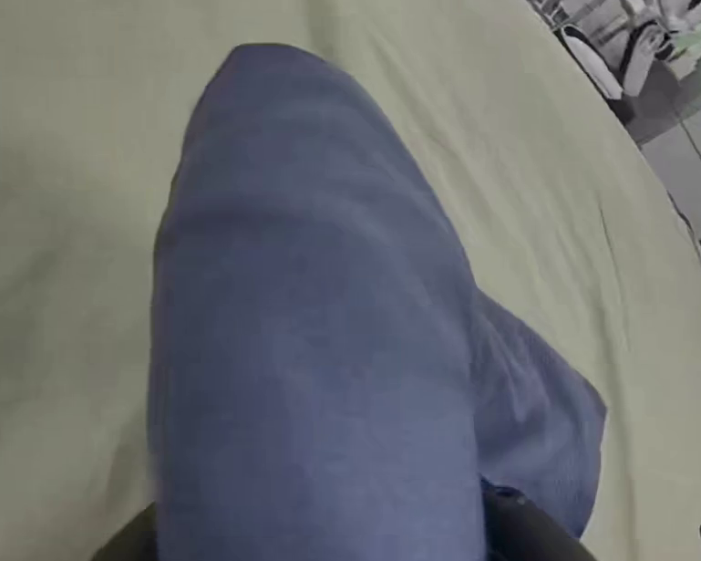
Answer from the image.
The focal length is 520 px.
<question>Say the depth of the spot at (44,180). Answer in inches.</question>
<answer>5.2 in</answer>
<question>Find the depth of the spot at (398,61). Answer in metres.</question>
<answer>0.332 m</answer>
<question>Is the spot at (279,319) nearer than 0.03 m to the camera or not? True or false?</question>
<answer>false</answer>
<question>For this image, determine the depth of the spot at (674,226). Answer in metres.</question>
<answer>0.997 m</answer>
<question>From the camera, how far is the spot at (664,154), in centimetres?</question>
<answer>302.6 cm</answer>
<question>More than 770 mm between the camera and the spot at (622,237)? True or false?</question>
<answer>false</answer>
